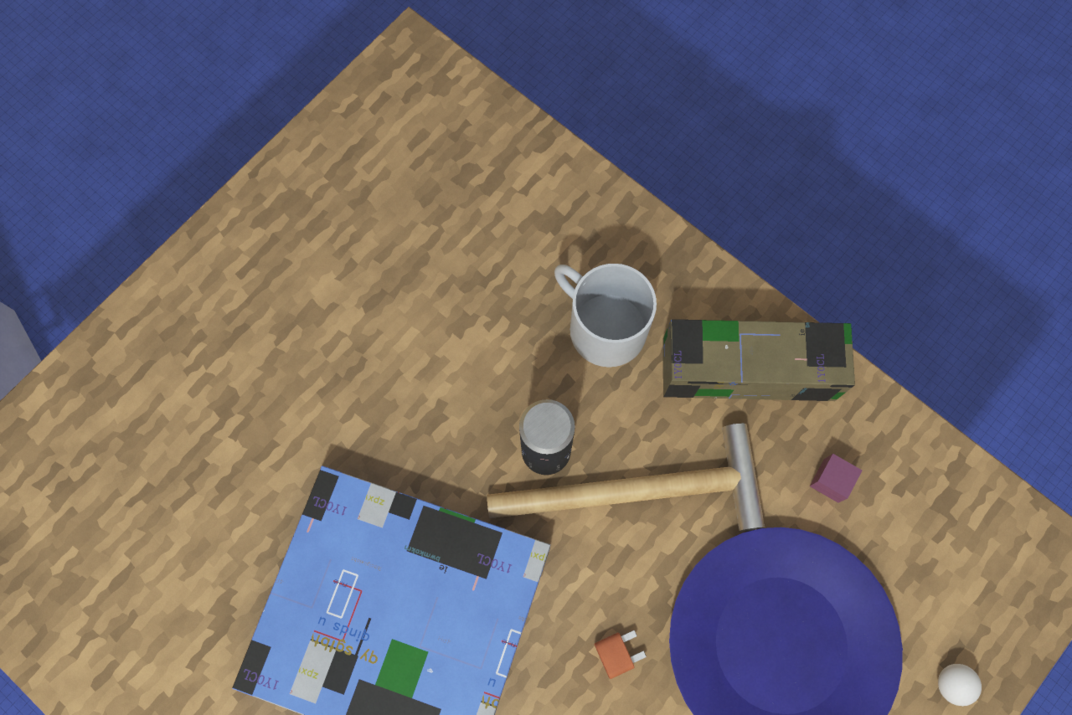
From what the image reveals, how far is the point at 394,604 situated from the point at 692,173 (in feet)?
4.39

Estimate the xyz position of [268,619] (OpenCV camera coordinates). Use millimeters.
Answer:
(-265, 259, 981)

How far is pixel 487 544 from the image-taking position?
1.00 meters

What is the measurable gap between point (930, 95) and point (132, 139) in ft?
5.57

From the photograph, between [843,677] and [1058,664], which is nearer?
[843,677]

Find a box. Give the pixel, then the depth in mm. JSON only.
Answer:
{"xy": [391, 608], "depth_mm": 984}

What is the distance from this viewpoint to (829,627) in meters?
1.01

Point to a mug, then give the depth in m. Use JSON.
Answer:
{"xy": [609, 312], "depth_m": 1.109}

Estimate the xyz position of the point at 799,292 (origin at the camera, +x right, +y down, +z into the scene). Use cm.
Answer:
(53.0, -13.1, 199.7)

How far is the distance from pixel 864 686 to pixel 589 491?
335 millimetres

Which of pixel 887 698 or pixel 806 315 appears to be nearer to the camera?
pixel 887 698

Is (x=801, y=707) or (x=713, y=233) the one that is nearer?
(x=801, y=707)

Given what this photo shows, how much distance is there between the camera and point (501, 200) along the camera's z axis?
115.1 cm

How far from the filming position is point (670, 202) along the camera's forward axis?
80.77 inches

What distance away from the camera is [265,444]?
1.07 meters

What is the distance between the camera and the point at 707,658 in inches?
39.52

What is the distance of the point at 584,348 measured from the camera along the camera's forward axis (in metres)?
1.06

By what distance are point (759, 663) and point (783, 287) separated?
3.690 ft

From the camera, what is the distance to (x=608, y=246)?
3.722ft
